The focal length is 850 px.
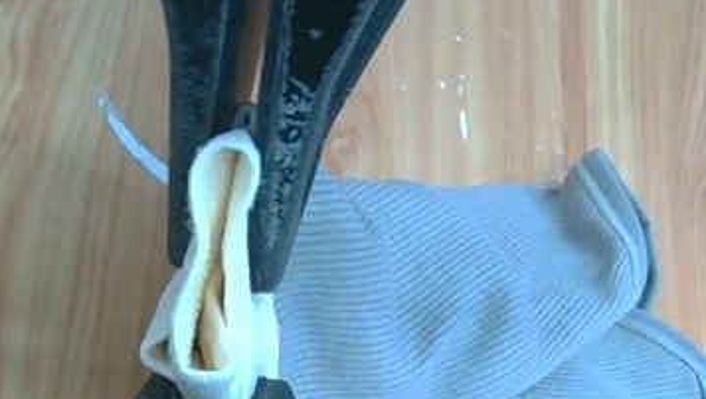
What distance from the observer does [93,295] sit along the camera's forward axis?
170mm

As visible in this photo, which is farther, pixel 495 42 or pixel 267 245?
pixel 495 42

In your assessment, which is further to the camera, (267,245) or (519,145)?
(519,145)

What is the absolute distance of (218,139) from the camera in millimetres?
113

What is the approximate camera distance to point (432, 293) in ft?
0.73

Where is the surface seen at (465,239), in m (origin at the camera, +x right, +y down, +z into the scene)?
(0.030, 0.012, 0.236)

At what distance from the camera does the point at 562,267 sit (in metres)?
0.26

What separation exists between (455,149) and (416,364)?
71 mm

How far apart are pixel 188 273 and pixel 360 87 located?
0.13 meters

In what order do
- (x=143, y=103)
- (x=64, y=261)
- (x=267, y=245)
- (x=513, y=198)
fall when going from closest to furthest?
(x=267, y=245), (x=64, y=261), (x=143, y=103), (x=513, y=198)

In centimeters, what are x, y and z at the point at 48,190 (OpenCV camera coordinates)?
(-6.2, -0.2, 16.9)

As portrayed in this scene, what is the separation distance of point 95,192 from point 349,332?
6.9 centimetres

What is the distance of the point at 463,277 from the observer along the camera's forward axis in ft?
0.76

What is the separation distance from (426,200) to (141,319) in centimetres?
8.9

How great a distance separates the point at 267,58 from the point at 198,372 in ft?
0.14

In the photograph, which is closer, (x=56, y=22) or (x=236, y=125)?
(x=236, y=125)

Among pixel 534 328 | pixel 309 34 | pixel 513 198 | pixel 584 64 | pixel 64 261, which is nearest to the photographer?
pixel 309 34

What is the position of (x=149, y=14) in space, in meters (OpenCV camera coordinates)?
(-0.047, -0.042, 0.195)

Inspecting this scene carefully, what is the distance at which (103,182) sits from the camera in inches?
7.00

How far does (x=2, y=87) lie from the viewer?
6.60 inches

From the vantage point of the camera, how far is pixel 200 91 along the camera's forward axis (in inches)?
4.36

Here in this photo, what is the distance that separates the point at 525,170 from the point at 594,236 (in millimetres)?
29

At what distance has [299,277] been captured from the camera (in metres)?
0.20
